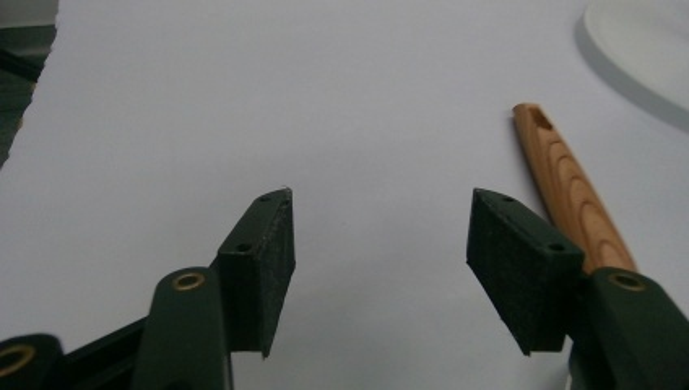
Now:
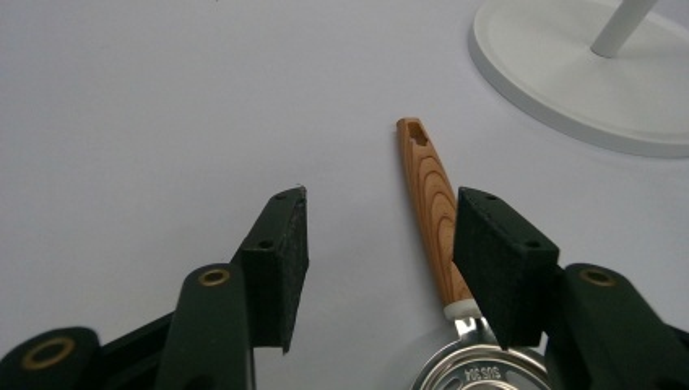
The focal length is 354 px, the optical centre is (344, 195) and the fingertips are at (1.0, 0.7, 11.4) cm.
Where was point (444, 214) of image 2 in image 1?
[584, 199]
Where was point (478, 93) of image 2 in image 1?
[593, 88]
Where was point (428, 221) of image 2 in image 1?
[566, 205]
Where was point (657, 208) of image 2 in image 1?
out of view
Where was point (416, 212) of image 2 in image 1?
[548, 196]
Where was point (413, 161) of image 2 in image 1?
[541, 145]
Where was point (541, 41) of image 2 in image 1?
[658, 41]
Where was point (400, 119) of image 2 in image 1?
[518, 104]
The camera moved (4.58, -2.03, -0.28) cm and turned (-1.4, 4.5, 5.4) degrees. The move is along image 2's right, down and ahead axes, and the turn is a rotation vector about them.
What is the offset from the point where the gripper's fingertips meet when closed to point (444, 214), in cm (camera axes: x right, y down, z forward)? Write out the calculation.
In image 1: (584, 199)
Lens distortion: small
Corrected for the turn = (584, 199) rotated by (1.4, -4.5, -5.4) degrees = (545, 170)
Disparity in x = 545 - 444 = 101 px
Pixels from centre = 545 - 344 = 201 px
Depth = (focal length * move right - pixels from centre * move ahead) / disparity = (354 * 4.58 - 201 * (-0.28)) / 101 = (1621.32 - (-56.28)) / 101 = 1677.6 / 101 = 16.6 cm
Right of the camera = (x - centre x) * depth / focal length = (444 - 344) * 16.6 / 354 = 4.7 cm
Down from the camera = (y - centre y) * depth / focal length = (214 - 195) * 16.6 / 354 = 0.9 cm
From the fingertips = (right, down, depth) - fingertips = (4.7, 0.9, 16.6) - (1.0, 0.7, 11.4) = (3.7, 0.2, 5.2) cm
Between the fingers? no
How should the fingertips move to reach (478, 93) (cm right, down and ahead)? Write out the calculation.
In image 1: (593, 88)
Lens distortion: small
Corrected for the turn = (593, 88) rotated by (1.4, -4.5, -5.4) degrees = (545, 63)
Disparity in x = 545 - 478 = 67 px
Pixels from centre = 545 - 344 = 201 px
Depth = (focal length * move right - pixels from centre * move ahead) / disparity = (354 * 4.58 - 201 * (-0.28)) / 67 = (1621.32 - (-56.28)) / 67 = 1677.6 / 67 = 25.0 cm
Right of the camera = (x - centre x) * depth / focal length = (478 - 344) * 25.0 / 354 = 9.5 cm
Down from the camera = (y - centre y) * depth / focal length = (93 - 195) * 25.0 / 354 = -7.2 cm
From the fingertips = (right, down, depth) - fingertips = (9.5, -7.2, 25.0) - (1.0, 0.7, 11.4) = (8.5, -7.9, 13.6) cm
Between the fingers? no
